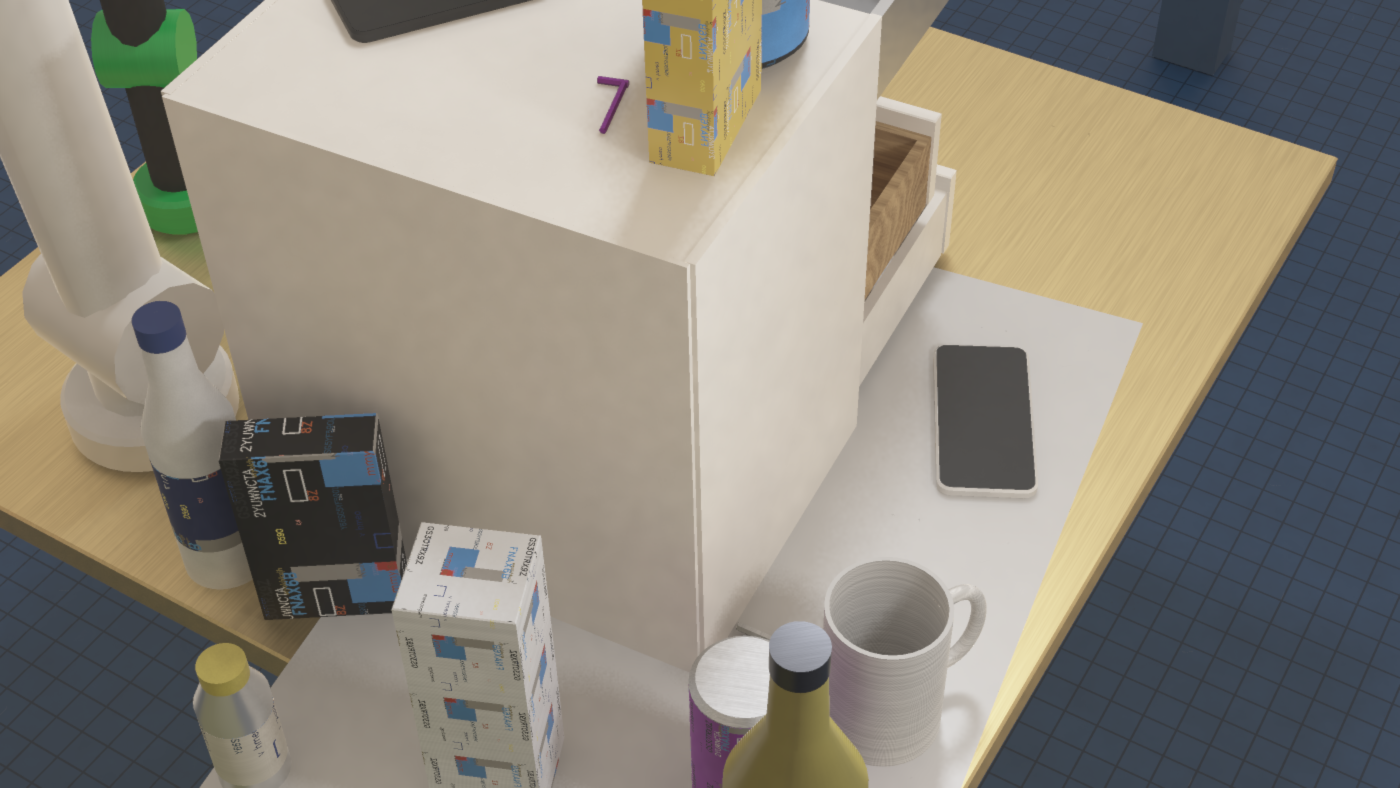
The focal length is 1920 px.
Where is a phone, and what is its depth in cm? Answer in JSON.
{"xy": [984, 422], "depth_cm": 141.6}
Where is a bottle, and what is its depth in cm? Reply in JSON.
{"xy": [239, 720], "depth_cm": 115.4}
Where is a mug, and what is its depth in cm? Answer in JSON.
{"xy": [893, 623], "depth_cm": 123.4}
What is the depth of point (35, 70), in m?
1.171
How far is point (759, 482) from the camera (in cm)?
124.5
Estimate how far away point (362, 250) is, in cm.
113.2
